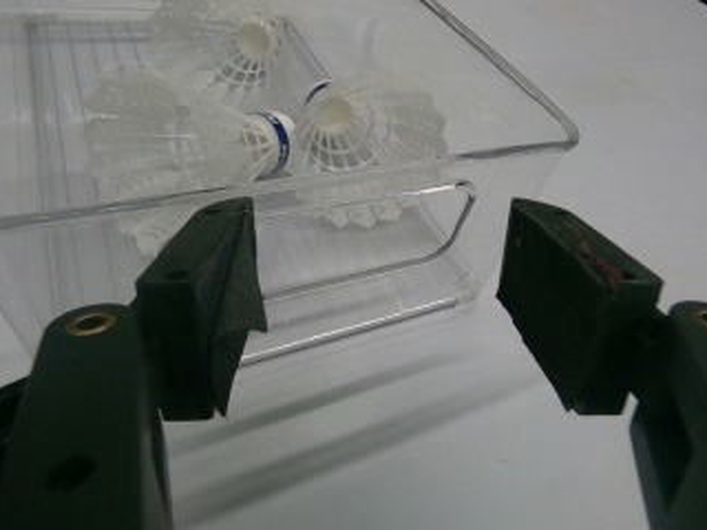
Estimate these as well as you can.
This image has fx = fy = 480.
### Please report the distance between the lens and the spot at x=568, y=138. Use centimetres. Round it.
Around 14 centimetres.

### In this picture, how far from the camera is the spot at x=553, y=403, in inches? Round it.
Roughly 6 inches from the viewpoint.

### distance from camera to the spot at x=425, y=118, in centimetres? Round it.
Estimated at 19 centimetres.

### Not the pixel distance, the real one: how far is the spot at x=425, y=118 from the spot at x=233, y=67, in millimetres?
Roughly 120 millimetres in a straight line.

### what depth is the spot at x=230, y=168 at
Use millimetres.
It's roughly 171 millimetres from the lens.

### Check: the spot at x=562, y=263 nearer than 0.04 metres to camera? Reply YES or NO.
NO

